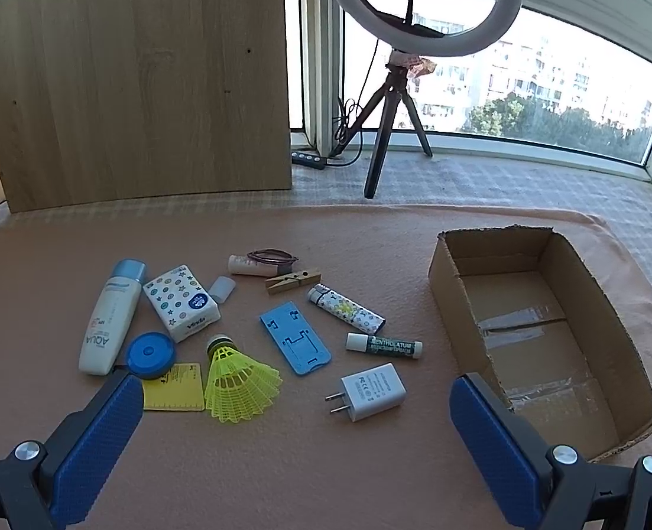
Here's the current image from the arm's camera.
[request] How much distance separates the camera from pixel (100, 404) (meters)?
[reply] 0.078 m
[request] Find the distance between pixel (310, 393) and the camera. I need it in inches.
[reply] 11.9 in
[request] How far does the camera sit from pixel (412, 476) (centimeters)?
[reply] 24.9 cm
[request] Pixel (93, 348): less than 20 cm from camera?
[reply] Nope
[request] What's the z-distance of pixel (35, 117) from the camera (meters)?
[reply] 0.418 m
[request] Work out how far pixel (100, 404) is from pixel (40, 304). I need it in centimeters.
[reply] 40.7 cm
